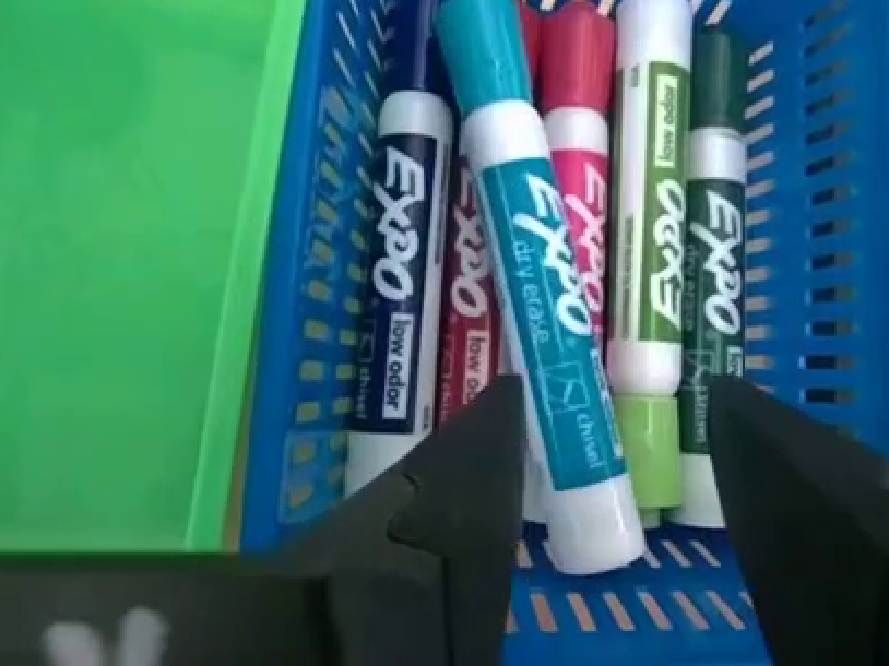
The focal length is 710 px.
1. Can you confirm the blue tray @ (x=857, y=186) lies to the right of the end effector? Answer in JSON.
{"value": true}
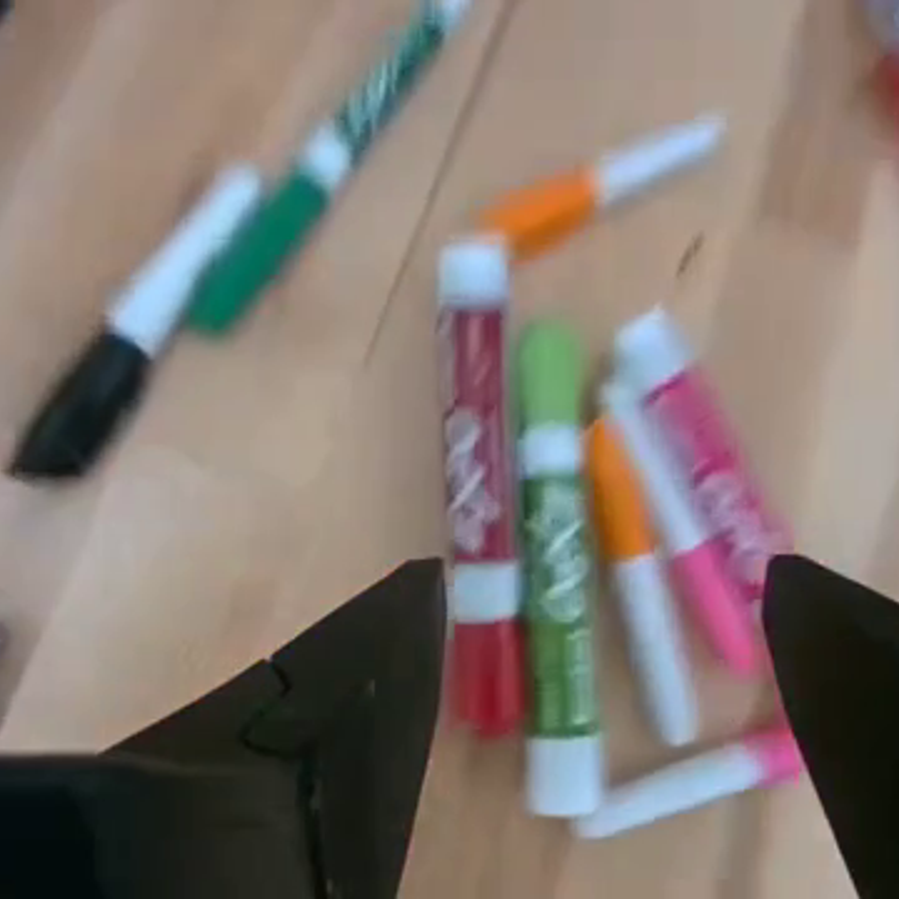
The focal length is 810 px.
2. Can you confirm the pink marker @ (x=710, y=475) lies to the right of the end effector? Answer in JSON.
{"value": true}
